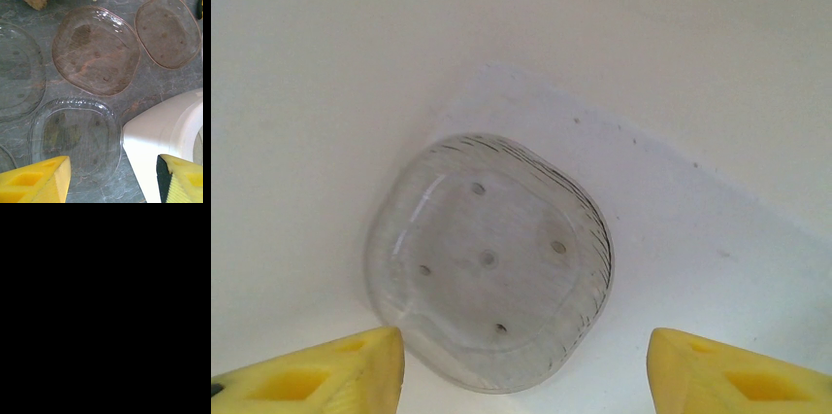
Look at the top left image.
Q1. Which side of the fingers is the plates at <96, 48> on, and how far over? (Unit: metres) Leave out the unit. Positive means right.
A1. -0.030

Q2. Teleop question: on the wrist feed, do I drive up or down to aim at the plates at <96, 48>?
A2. up

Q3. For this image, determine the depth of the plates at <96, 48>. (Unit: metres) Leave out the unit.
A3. 0.292

